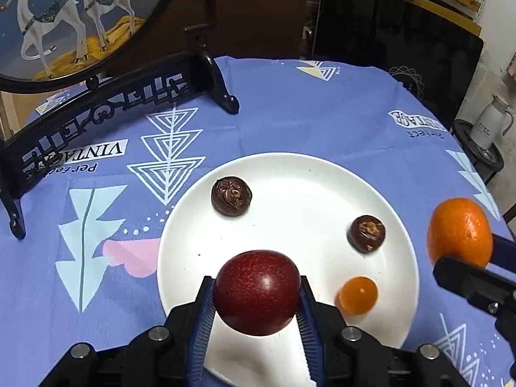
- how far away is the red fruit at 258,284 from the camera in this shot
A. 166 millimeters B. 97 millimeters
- B. 97 millimeters
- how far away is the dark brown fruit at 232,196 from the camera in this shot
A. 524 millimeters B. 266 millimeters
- B. 266 millimeters
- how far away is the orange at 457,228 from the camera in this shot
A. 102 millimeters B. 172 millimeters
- A. 102 millimeters
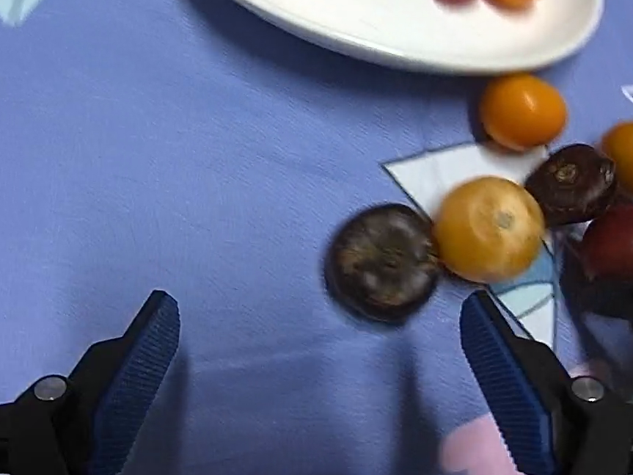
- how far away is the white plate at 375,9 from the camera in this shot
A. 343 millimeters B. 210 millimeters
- B. 210 millimeters
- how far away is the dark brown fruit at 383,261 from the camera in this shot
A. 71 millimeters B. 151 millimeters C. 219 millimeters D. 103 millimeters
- B. 151 millimeters
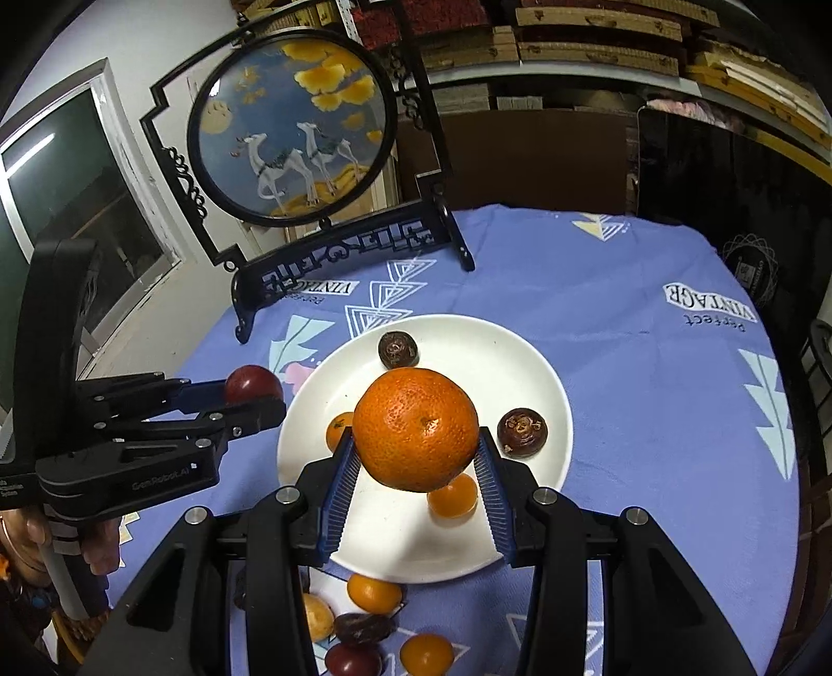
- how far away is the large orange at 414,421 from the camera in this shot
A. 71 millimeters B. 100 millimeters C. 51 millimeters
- B. 100 millimeters
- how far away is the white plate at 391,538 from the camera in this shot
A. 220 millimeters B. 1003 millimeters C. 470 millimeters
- A. 220 millimeters
